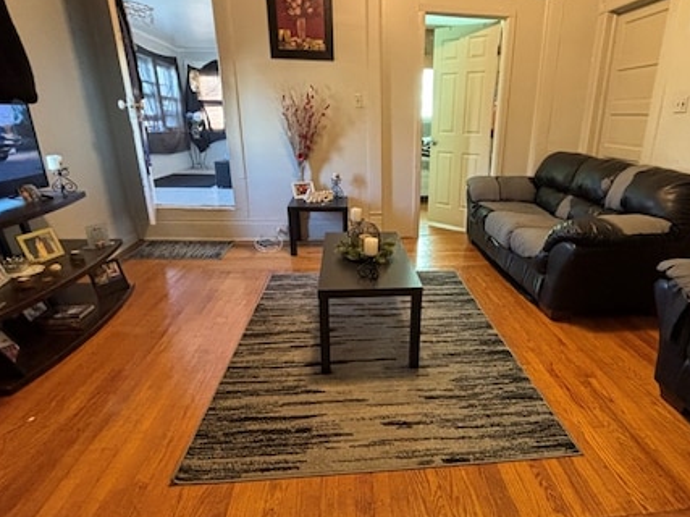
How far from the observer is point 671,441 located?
1.49 meters

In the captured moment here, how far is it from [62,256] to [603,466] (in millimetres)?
2853

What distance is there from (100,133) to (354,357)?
2.95 m

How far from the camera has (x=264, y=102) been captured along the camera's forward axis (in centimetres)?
380

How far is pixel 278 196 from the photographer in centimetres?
408

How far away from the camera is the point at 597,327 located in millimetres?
2366

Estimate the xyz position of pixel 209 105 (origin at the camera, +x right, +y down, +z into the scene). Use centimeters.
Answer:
(-194, -227, 667)

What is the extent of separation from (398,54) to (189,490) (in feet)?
11.7

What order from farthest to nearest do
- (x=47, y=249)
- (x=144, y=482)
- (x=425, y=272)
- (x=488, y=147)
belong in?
(x=488, y=147) > (x=425, y=272) > (x=47, y=249) > (x=144, y=482)

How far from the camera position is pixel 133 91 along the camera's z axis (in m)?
3.31

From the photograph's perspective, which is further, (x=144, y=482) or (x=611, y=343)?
(x=611, y=343)

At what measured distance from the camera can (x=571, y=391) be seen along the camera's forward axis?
5.99ft

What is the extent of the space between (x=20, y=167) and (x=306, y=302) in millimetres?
1704

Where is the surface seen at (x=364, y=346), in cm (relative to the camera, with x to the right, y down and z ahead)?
(12, 47, 226)

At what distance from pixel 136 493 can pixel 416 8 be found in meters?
3.85

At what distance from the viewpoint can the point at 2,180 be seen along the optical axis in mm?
2456

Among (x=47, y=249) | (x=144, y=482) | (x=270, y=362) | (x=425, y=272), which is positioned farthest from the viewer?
(x=425, y=272)

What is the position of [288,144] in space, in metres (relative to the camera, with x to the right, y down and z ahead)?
(-0.46, -1.02, 3.90)

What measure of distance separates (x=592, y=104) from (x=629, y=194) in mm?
1703

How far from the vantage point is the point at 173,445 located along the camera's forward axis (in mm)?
1698

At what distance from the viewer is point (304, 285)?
10.2 ft

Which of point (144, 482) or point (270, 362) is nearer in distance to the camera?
point (144, 482)

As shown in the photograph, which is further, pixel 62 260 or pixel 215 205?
pixel 215 205
